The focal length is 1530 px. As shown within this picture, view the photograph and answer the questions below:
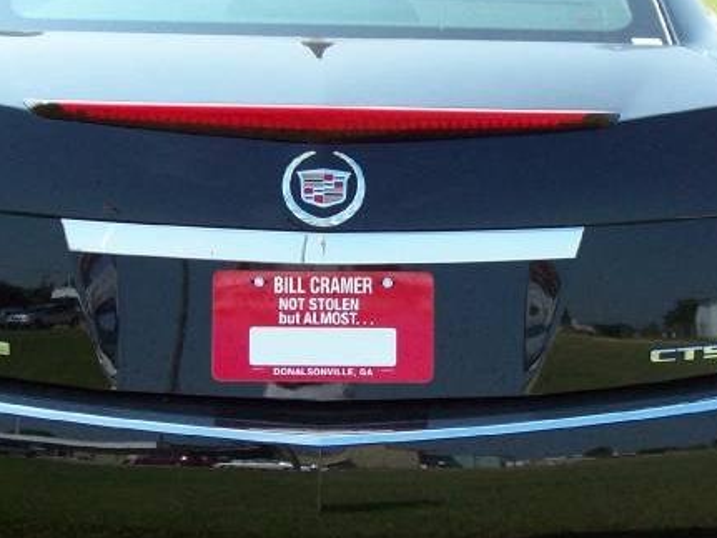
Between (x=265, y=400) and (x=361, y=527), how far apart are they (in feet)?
0.82

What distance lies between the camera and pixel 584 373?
2416 mm

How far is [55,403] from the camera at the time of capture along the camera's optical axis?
2.40 metres

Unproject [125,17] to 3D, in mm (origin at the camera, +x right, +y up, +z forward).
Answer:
(-429, 462, 2859)

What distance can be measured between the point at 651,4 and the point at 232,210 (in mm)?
1116

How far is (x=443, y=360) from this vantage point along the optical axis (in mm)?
2380

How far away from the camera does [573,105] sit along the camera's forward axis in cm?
243

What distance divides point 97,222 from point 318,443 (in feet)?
1.57

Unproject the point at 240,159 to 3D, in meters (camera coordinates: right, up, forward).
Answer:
(-0.18, 0.17, 2.35)

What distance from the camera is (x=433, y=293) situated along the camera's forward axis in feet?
7.76

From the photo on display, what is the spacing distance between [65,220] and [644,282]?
0.91 metres

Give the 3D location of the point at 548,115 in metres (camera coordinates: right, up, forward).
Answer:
(0.30, 0.24, 2.39)

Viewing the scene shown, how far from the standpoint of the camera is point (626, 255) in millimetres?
2407

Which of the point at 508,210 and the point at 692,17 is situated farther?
the point at 692,17

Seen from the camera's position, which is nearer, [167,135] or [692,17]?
[167,135]

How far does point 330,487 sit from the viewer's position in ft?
7.70

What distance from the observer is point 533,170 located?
238 cm

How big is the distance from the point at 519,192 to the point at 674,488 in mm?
541

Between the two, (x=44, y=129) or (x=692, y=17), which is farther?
(x=692, y=17)

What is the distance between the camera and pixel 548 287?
2388mm

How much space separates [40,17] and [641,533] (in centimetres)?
142
